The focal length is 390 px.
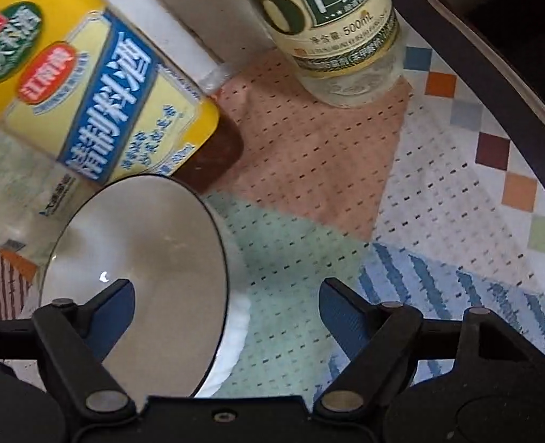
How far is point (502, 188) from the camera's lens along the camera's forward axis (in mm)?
164

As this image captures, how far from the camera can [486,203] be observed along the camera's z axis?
6.55 inches

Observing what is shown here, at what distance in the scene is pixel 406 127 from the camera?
195mm

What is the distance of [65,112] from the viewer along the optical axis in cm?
14.8

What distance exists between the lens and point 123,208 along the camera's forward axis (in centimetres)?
18.9

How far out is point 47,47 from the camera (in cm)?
12.4

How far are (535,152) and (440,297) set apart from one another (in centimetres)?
8.4

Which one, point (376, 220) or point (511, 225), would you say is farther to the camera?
point (376, 220)

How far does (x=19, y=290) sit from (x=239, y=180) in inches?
8.85

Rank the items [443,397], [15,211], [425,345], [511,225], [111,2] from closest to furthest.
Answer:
[443,397] → [425,345] → [511,225] → [111,2] → [15,211]

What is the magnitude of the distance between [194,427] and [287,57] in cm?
17.6

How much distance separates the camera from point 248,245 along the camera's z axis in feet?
0.70

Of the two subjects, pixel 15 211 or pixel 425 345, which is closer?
pixel 425 345

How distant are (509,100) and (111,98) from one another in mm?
194

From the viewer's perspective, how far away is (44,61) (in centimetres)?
12.7

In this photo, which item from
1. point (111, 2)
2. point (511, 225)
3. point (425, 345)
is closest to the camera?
point (425, 345)

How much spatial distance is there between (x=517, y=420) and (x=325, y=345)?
0.13m

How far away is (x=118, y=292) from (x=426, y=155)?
152 mm

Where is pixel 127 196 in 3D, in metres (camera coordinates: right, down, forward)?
(-0.071, -0.012, 0.186)

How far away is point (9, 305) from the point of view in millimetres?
291

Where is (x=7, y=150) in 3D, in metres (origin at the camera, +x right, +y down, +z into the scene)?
(-0.156, -0.040, 0.196)

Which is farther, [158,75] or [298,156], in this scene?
[298,156]

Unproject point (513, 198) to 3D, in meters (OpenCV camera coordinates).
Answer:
(0.112, -0.009, 0.161)
